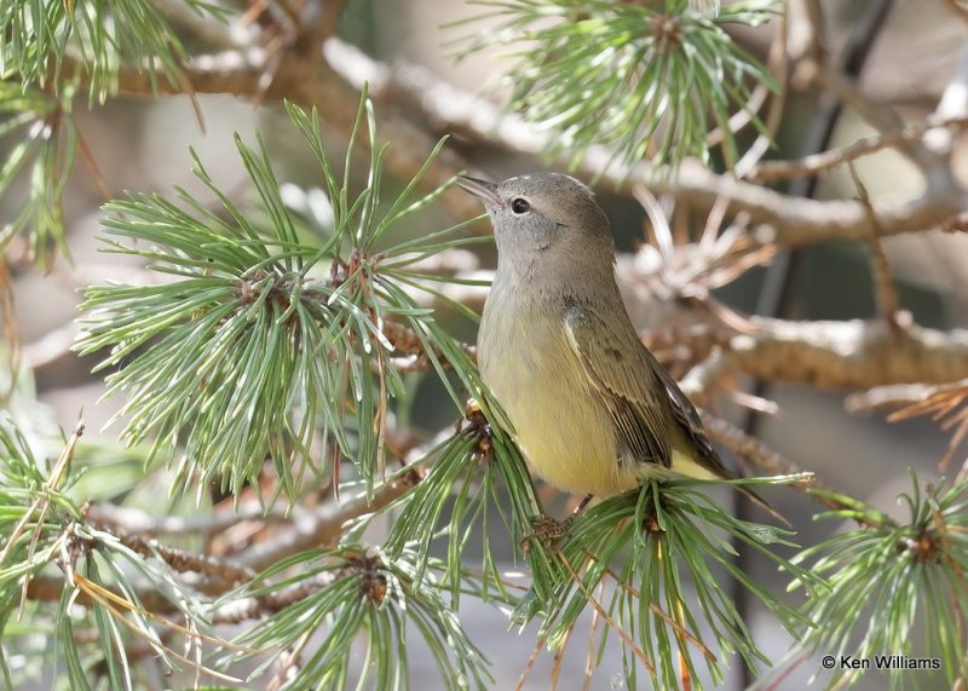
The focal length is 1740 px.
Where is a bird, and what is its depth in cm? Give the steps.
Location: (576, 350)
Endpoints: (503, 180), (637, 485)
Size in the image = √((637 − 503)² + (485 − 180)²) = 333 px
True size ≈ 8.6 cm
Depth = focal length × true size ÷ size in the image = 1740 × 8.6 ÷ 333 = 44.9 cm
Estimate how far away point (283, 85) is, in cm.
53.2
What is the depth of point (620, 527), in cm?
38.0
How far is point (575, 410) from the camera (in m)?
0.44
